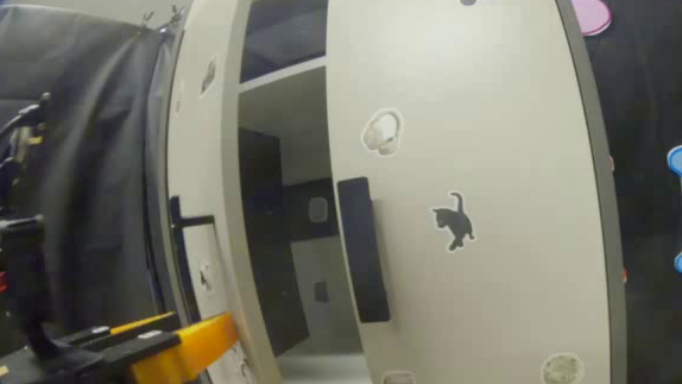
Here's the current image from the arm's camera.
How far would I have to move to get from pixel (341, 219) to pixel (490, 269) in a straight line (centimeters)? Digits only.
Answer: 14.8
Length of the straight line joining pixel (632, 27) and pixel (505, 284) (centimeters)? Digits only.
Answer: 71.7
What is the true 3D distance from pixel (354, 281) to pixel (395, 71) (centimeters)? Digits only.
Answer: 23.8
